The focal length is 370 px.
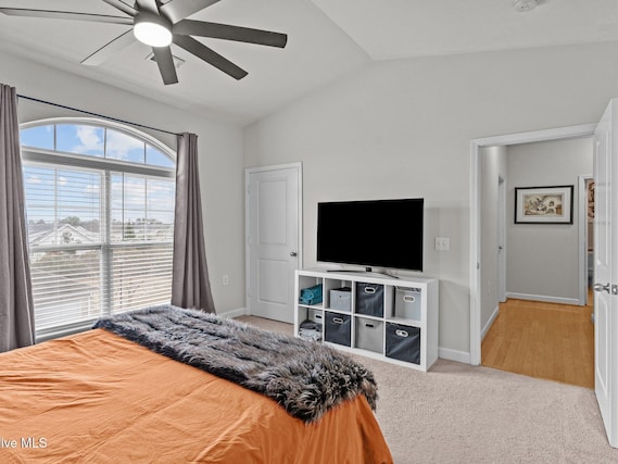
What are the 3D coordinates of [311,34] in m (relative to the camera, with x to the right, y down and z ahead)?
(0.01, -1.72, 3.23)

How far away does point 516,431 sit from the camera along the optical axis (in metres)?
2.31

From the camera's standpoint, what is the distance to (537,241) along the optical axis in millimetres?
6132

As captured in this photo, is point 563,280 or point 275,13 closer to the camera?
point 275,13

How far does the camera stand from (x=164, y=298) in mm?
3978

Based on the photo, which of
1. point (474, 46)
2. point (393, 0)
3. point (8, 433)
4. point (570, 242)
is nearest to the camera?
point (8, 433)

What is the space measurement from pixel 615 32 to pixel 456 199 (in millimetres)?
1570

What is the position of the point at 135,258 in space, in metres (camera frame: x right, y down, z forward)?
(-1.77, 0.26, 3.70)

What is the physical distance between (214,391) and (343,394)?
20.7 inches

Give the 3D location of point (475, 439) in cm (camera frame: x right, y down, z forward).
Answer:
(97, 122, 222)

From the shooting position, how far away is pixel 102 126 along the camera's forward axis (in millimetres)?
3362

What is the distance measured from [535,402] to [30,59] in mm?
4543

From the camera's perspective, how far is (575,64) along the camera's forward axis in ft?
9.67

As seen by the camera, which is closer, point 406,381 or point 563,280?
point 406,381

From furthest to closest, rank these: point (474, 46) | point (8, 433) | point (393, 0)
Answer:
1. point (474, 46)
2. point (393, 0)
3. point (8, 433)

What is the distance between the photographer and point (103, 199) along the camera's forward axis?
341 centimetres

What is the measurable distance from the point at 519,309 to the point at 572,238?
4.77 ft

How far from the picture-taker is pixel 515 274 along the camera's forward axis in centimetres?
631

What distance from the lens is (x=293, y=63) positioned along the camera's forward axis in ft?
11.9

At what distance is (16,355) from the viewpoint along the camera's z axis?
177 cm

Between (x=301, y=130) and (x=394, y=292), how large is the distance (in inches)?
85.8

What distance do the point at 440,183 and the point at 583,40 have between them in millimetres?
1450

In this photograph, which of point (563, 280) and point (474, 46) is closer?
point (474, 46)
